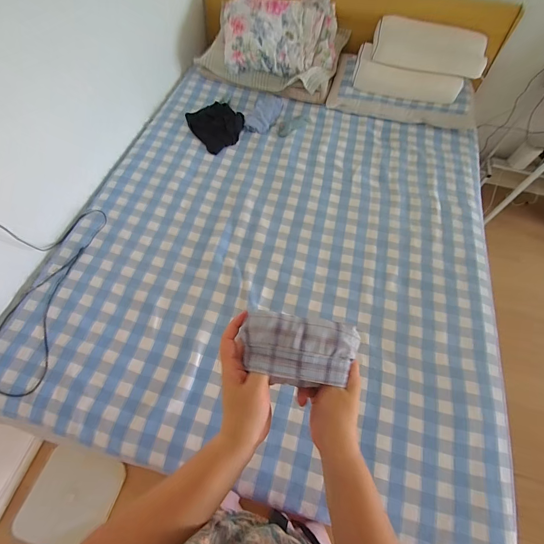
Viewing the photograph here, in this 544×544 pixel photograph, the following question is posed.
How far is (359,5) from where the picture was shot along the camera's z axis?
1609 millimetres

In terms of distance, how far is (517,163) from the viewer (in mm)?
1818

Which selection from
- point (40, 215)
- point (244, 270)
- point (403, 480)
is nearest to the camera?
point (403, 480)

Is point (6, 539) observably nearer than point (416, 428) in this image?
No

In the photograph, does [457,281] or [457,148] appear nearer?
[457,281]

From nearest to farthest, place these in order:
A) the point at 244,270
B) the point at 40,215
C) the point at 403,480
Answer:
1. the point at 403,480
2. the point at 244,270
3. the point at 40,215

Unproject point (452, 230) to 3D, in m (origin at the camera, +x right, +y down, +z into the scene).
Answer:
(0.680, -0.154, 1.152)

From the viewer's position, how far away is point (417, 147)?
1.413 meters

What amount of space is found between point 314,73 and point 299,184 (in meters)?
0.606

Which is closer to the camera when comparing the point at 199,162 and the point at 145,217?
the point at 145,217

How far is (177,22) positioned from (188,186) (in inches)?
38.46

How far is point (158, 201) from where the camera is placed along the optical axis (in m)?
1.144

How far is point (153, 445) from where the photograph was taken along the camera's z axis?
2.445 feet

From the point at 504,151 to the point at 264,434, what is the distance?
2.172 meters

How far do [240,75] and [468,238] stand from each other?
1.257 meters

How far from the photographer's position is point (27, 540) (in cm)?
101.9

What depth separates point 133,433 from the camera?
29.96 inches

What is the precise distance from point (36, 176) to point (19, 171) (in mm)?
64

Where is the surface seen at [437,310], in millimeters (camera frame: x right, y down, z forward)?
(534, 127, 980)

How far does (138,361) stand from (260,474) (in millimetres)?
448

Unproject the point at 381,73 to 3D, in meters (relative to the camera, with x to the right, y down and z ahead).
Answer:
(0.503, -0.909, 1.424)

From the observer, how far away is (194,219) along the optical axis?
3.645 ft

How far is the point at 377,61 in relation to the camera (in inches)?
55.03
